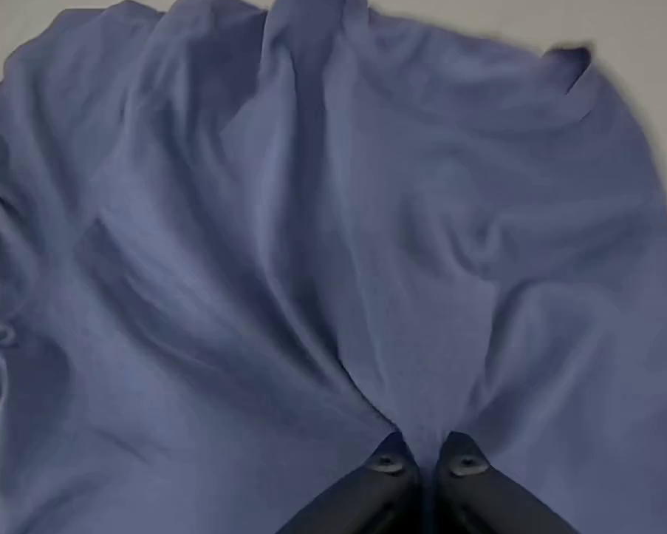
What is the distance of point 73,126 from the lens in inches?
8.39

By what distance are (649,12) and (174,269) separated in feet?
2.254

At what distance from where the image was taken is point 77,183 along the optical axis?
7.94 inches

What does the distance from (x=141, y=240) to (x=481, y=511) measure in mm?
173

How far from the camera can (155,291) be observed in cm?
18.0

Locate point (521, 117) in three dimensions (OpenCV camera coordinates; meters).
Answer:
(0.114, -0.094, 0.231)

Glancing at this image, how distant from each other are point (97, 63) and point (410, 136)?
207mm

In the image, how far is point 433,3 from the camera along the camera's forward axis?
29.7cm

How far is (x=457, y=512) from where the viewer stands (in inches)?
2.86

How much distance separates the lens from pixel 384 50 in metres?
0.246

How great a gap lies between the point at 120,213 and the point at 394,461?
0.167 metres

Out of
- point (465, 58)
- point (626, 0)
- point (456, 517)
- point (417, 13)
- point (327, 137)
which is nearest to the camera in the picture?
point (456, 517)

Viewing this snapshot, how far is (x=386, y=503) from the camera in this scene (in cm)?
7.7

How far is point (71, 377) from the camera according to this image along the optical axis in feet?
0.555

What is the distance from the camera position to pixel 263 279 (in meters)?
0.179

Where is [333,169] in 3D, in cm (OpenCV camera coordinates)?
(-0.1, -4.7, 20.0)

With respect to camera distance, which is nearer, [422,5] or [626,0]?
[422,5]

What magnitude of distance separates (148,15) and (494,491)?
32.7cm

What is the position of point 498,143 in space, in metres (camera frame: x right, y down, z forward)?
(0.093, -0.072, 0.220)

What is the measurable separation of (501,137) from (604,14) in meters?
0.336

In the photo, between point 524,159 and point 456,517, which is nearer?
point 456,517

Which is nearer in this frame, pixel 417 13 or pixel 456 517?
pixel 456 517

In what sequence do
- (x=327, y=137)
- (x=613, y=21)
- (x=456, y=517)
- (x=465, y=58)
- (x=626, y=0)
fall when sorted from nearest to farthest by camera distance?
(x=456, y=517)
(x=327, y=137)
(x=465, y=58)
(x=613, y=21)
(x=626, y=0)
